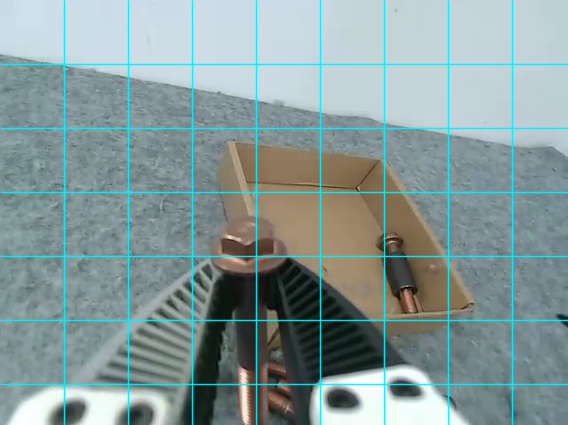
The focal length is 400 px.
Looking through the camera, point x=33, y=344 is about 20.6 cm away.
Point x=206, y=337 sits 9.2 cm from the camera.
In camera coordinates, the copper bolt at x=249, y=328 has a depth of 12.2 cm.
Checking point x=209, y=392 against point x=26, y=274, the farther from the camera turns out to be point x=26, y=274.
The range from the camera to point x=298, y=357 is 8.7 cm.
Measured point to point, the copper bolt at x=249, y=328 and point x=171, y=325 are 3.5 cm apart.
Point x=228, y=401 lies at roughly 21.5 cm from the camera.
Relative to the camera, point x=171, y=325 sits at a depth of 9.3 cm.
